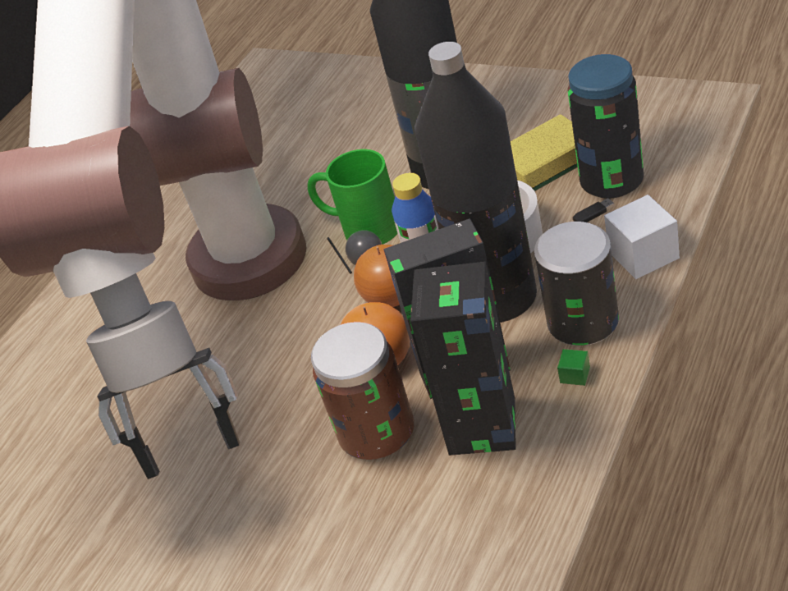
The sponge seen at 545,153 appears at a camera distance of 4.6 feet.
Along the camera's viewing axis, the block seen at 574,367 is 3.8 feet out.
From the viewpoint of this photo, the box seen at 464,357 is 3.4 feet away.
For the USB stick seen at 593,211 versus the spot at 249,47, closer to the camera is the USB stick seen at 593,211.
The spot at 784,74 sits 8.2 feet from the camera.
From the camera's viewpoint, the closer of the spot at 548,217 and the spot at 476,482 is the spot at 476,482.
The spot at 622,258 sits 4.1 feet from the camera.
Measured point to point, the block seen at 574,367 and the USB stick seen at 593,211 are 0.8 feet apart.
